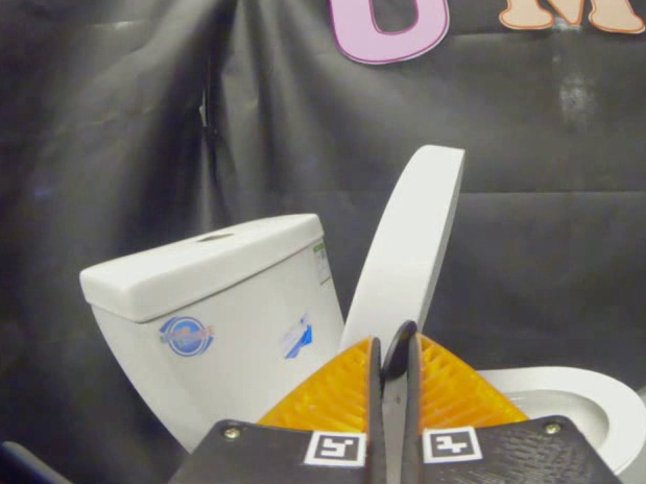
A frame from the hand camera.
Input: Please report the distance between the lens and point (446,387). I need it in metres. Round it.
Output: 0.10
Input: Please report the distance between the lens and point (410,80). I need it in metres. Round it.
Output: 0.62
Input: Please report the distance between the lens and point (225,136). I need it in metres. Round it.
Output: 0.71
Input: Please report the distance between the lens and point (410,95). I need it in metres. Round it.
Output: 0.63
Input: Please report the distance between the lens and point (317,353). I need it in metres. Round it.
Output: 0.45
Input: Please report the distance between the lens and point (181,160). I need it in metres. Round it.
Output: 0.64
Input: Let me check the distance from point (317,353) to point (225,136). I need it in metres. Round it.
Output: 0.55
